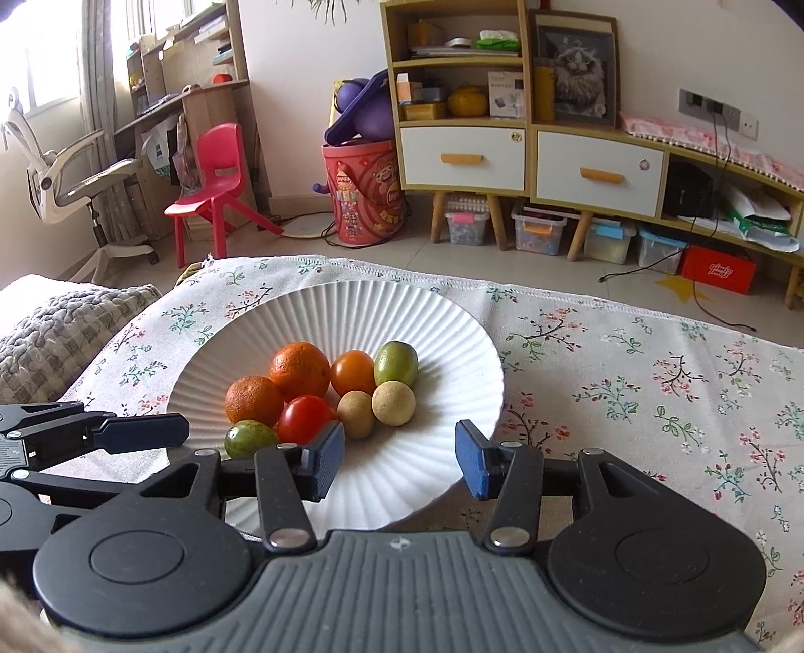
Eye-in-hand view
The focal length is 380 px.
Question: From the camera's view, compared with the smaller orange fruit near <252, 398>, is the green fruit near <395, 361> right or left?
[A] left
[B] right
Answer: B

Question: Is the small tan fruit near <356, 416> too wide for the jaws at an opening of 0.0082 m?
[A] No
[B] Yes
Answer: B

Question: where is the small tan fruit near <356, 416> relative to the green fruit near <395, 361> in camera left/right, up/down, forward/back terms?
[A] right by 0.022 m, down by 0.030 m and back by 0.015 m
[B] right by 0.022 m, up by 0.030 m and back by 0.015 m
[C] left by 0.022 m, up by 0.030 m and back by 0.015 m
[D] left by 0.022 m, down by 0.030 m and back by 0.015 m
Answer: D

Question: how far and which way, in camera directions (left/right, up/down, forward/back), is the green fruit near <395, 361> from the red tomato near <302, 418>?
[A] left by 0.049 m, down by 0.029 m and forward by 0.030 m
[B] left by 0.049 m, up by 0.029 m and forward by 0.030 m
[C] right by 0.049 m, down by 0.029 m and forward by 0.030 m
[D] right by 0.049 m, up by 0.029 m and forward by 0.030 m
Answer: D

